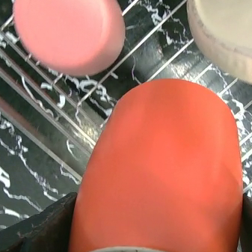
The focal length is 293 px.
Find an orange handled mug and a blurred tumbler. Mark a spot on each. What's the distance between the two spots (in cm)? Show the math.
Orange handled mug: at (161, 153), depth: about 11.2 cm
Blurred tumbler: at (68, 25), depth: about 16.3 cm
Difference across the image: about 9.1 cm
Depth difference = 16.3 - 11.2 = 5.1 cm
Straight-line distance = sqrt(difference across the image^2 + depth difference^2) = sqrt(9.1^2 + 5.1^2) = 10.4 cm
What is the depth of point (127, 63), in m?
0.301
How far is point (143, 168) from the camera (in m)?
0.108
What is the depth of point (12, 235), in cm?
8.8
